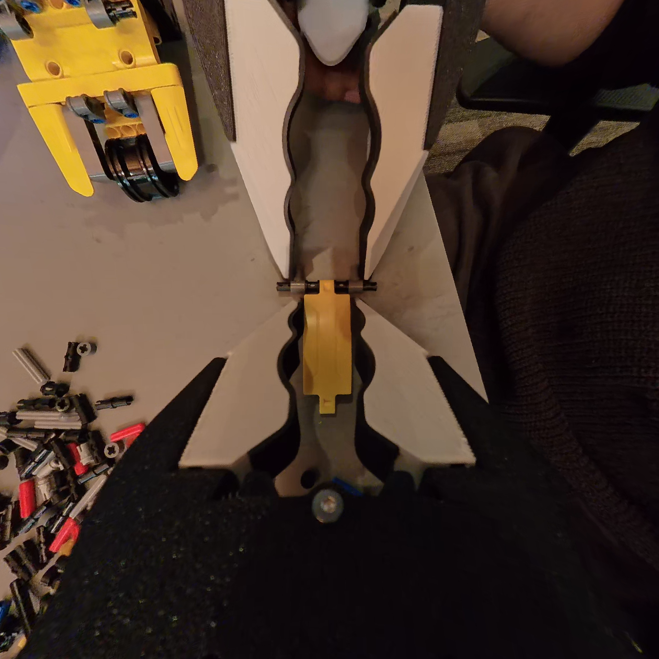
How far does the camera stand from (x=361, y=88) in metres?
0.108

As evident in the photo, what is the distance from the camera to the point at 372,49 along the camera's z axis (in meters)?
0.097

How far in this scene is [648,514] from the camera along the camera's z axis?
17.9 cm

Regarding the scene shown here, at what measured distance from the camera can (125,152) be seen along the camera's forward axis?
0.138 meters

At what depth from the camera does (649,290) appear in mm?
156

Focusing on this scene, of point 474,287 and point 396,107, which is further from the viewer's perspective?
point 474,287

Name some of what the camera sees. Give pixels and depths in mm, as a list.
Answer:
- yellow curved panel [326,349]: 139 mm
- grey table [142,267]: 158 mm
- black wheel [139,170]: 140 mm

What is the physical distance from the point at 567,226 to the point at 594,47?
0.545 feet

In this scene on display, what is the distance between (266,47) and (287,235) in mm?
64

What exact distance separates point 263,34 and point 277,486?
0.612 ft

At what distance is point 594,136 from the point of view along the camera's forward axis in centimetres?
93.3

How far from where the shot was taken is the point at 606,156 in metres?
0.187

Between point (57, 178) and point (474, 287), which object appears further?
point (474, 287)

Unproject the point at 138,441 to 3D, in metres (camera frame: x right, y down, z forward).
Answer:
(-0.046, 0.027, 0.067)

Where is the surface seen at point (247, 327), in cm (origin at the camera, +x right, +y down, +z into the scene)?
(-4.5, -0.1, 15.4)

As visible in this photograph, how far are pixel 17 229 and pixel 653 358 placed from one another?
0.364 meters

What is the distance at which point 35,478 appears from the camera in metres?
0.140

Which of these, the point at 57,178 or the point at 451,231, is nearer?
the point at 57,178
